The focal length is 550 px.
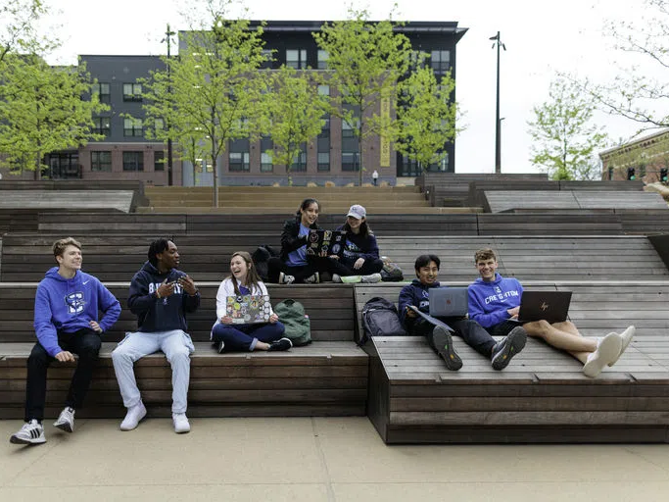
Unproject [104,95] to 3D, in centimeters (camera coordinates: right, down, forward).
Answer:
(-2461, -1660, 5857)

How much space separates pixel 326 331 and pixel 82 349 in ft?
8.43

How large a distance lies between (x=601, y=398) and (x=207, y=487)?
313 cm

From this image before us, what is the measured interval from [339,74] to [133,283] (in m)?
25.7

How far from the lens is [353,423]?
200 inches

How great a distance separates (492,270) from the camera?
5.71m

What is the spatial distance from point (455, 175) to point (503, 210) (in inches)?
387

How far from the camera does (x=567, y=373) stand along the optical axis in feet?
15.1

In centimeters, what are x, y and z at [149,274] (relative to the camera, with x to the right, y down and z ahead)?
(-184, 23, 547)

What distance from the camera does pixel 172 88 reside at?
2675cm

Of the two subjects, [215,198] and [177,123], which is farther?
[177,123]

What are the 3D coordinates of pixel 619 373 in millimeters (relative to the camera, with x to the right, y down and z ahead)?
(2342, 1003, 4627)

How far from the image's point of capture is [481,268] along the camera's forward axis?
572cm

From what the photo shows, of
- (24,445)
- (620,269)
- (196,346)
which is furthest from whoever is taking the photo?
(620,269)

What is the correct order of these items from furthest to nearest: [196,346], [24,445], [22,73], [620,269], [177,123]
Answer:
[177,123] > [22,73] > [620,269] > [196,346] > [24,445]

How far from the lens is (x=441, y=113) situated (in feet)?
119

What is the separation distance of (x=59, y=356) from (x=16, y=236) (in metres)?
4.53

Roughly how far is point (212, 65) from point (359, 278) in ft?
56.2

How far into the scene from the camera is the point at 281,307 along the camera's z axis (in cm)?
595

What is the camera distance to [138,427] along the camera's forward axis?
4835mm

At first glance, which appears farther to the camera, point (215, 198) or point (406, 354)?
point (215, 198)

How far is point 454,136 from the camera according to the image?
38188mm

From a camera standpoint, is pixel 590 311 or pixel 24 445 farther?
pixel 590 311
